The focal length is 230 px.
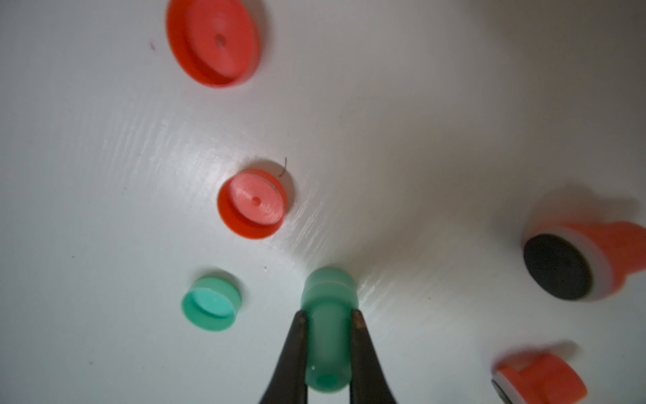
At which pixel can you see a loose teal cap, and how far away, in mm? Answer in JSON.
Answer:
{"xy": [209, 303], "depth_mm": 113}

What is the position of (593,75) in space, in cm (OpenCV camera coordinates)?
(8.9, -3.8, 7.6)

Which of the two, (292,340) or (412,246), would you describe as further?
(412,246)

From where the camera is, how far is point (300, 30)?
72 mm

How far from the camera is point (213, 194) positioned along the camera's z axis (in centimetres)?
9.3

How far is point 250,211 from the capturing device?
9.4 cm

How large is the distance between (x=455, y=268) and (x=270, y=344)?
0.10 metres

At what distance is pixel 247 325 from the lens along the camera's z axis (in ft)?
0.39

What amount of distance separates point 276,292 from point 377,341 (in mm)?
61

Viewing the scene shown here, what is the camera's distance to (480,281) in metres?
0.11

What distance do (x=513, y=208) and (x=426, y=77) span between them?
6.3 centimetres

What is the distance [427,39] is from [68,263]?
0.575 feet

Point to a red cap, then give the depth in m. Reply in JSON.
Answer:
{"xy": [253, 204], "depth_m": 0.093}

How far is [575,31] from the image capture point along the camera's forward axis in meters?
0.07

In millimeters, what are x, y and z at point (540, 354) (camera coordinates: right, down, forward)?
(118, 81, 125)

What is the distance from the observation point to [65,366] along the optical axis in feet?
0.44

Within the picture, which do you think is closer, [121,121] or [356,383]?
[356,383]

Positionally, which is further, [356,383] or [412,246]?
[412,246]

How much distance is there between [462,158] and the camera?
0.09m
